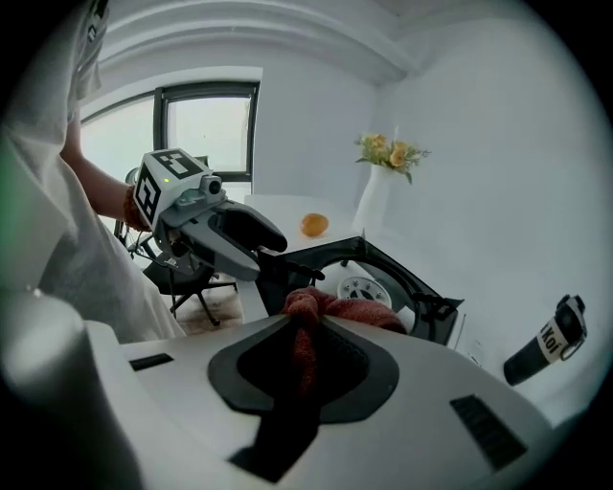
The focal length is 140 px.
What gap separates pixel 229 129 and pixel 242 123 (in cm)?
13.8

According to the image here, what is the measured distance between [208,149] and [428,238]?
199.3 cm

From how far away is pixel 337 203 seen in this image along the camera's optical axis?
0.818 meters

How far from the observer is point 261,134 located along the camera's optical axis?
0.960 metres

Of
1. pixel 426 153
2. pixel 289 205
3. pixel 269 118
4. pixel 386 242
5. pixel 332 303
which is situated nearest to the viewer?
pixel 332 303

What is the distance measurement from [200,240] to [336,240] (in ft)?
0.703

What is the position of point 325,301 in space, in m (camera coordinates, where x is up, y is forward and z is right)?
(-0.050, 0.117, 0.017)

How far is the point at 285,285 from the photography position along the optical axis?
0.535 feet

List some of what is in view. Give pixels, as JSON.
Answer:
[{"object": "rust-red cloth", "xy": [350, 311]}]

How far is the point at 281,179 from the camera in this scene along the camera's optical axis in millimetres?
1201

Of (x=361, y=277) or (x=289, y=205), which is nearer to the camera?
(x=361, y=277)

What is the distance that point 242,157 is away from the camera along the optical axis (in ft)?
4.111

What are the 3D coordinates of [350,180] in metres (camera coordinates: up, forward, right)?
(0.655, 1.395, 0.469)

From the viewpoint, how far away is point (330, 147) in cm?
116.4

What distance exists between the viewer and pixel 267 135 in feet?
3.202

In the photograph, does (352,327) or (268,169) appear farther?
(268,169)

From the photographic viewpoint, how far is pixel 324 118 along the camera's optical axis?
1.005m

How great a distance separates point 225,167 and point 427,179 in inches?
68.17
